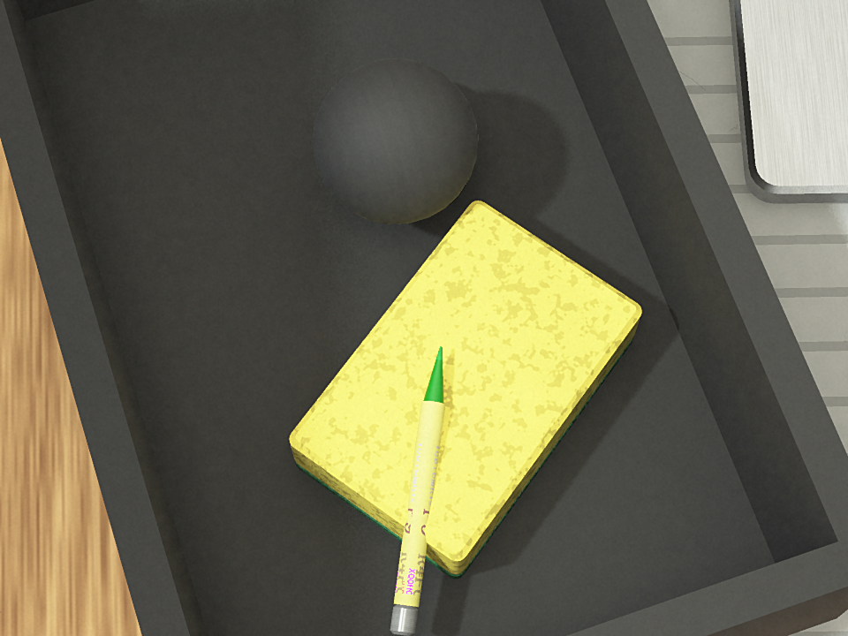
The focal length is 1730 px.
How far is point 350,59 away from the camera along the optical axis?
1.990 feet

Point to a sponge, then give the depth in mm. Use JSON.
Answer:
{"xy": [497, 383], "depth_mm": 534}

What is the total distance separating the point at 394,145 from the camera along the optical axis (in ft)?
1.707

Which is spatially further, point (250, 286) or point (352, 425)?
point (250, 286)

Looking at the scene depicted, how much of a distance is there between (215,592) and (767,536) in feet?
0.572

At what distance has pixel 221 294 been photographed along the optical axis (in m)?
0.576

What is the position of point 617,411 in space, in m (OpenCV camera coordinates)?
(0.063, 0.030, 0.562)

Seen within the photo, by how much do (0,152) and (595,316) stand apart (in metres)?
0.217

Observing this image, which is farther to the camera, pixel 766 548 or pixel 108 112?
pixel 108 112

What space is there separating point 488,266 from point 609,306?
0.040m

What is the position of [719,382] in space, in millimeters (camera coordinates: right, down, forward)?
(93, 20, 542)

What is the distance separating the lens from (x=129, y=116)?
0.599 m

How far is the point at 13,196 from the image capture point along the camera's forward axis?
1.948ft

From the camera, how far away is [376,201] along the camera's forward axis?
53.0 centimetres

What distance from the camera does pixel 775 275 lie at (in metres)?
0.581

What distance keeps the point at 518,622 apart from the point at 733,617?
0.299ft

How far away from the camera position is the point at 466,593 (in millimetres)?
542

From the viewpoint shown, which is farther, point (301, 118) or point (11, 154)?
point (301, 118)
